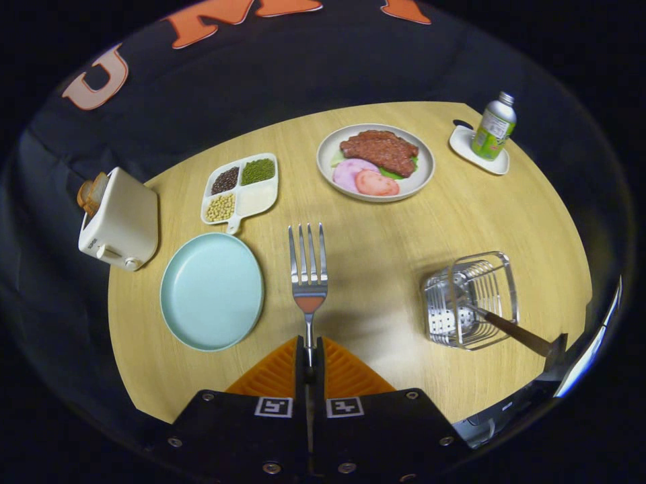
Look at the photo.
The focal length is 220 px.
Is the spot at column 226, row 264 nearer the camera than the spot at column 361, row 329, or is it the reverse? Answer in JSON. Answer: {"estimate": "spot at column 361, row 329"}
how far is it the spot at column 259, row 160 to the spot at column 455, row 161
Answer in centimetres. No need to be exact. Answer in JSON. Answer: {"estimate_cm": 40}
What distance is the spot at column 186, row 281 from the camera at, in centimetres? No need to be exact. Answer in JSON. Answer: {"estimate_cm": 33}
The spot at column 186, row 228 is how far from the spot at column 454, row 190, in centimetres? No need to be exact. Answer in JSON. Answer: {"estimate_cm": 53}
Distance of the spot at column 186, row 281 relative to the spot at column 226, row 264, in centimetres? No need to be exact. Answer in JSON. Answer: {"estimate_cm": 9}
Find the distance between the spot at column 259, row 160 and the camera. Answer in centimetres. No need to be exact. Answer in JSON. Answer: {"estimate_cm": 42}
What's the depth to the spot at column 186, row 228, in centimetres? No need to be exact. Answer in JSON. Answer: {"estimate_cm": 40}
